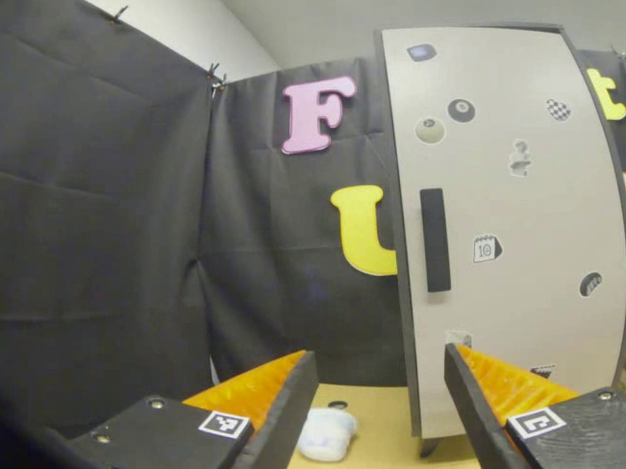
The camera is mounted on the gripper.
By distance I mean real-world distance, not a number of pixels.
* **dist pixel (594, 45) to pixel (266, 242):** 308.5 cm
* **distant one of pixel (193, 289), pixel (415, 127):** Pixel (193, 289)
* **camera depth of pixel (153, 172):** 94.5 cm
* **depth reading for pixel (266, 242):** 104.5 cm
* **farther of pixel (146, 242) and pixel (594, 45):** Pixel (594, 45)
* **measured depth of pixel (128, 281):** 80.5 cm
